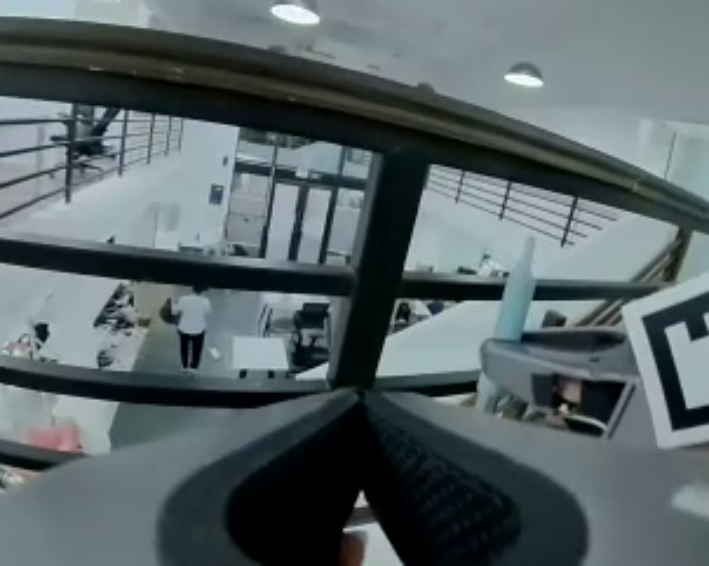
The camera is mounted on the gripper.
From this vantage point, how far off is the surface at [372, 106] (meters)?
Approx. 0.333 m
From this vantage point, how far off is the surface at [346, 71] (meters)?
Approx. 0.313 m
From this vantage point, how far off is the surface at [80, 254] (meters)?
Approx. 0.323 m
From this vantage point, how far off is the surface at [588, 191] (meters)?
Approx. 0.489 m
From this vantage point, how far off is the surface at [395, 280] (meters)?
Approx. 0.449 m
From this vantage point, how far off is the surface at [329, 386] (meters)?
Approx. 0.507 m
